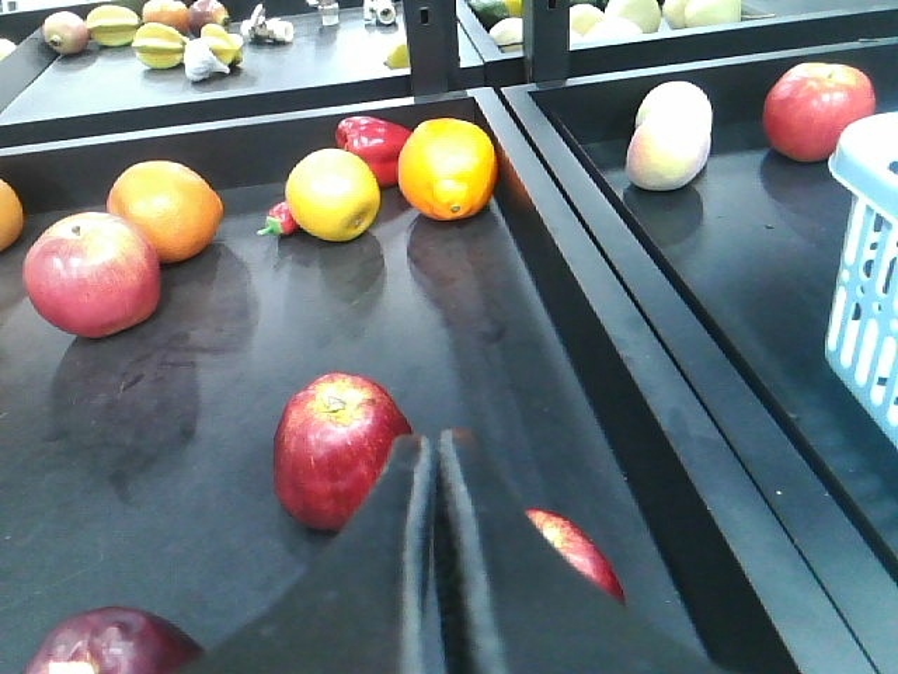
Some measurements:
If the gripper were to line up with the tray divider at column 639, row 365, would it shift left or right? right
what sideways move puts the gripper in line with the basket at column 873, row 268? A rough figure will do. right by 0.25 metres
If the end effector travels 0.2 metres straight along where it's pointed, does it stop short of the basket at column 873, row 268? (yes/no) yes
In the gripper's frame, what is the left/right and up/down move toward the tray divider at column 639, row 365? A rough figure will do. right by 0.12 metres, down by 0.09 metres
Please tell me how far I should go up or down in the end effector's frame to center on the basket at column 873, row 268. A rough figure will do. down by 0.05 metres
